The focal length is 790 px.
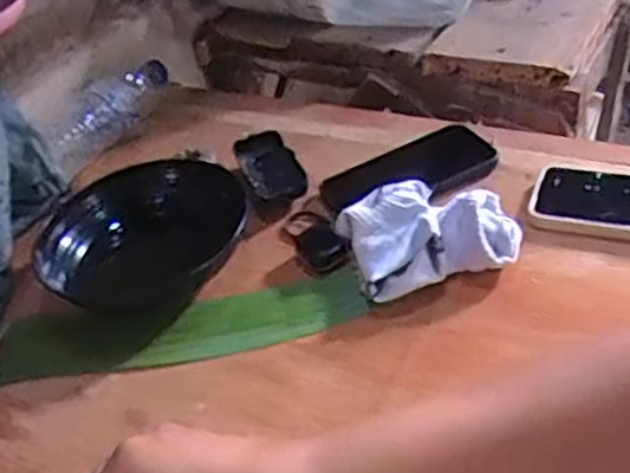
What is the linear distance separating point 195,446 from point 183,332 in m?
0.298

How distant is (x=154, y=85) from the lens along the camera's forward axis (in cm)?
92.6

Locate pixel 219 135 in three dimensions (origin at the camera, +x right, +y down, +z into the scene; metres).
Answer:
(-0.105, -0.112, 0.876)

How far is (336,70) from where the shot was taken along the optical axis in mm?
941

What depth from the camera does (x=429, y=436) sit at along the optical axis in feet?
1.146

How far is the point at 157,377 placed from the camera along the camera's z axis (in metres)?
0.622

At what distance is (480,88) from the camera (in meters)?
0.867

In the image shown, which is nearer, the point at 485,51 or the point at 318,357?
the point at 318,357

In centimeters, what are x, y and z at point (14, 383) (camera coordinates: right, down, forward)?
(-24.0, 11.8, 65.7)

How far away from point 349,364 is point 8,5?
53.1 centimetres

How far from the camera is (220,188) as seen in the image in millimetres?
748

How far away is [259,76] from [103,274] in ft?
1.389

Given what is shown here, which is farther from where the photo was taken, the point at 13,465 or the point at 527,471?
the point at 13,465

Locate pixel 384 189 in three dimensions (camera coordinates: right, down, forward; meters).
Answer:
(0.061, -0.041, 0.688)

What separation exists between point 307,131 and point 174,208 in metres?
0.187

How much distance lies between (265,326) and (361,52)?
0.410 meters

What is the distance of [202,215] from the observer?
0.743m

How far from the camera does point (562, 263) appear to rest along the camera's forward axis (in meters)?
0.635

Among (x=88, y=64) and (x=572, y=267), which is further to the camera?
(x=88, y=64)

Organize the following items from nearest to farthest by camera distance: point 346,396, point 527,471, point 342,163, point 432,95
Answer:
point 527,471 < point 346,396 < point 342,163 < point 432,95

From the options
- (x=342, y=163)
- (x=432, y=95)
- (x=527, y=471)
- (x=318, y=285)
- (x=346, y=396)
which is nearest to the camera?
(x=527, y=471)

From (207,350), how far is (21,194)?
28.7cm

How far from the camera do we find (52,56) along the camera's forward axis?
0.884 meters
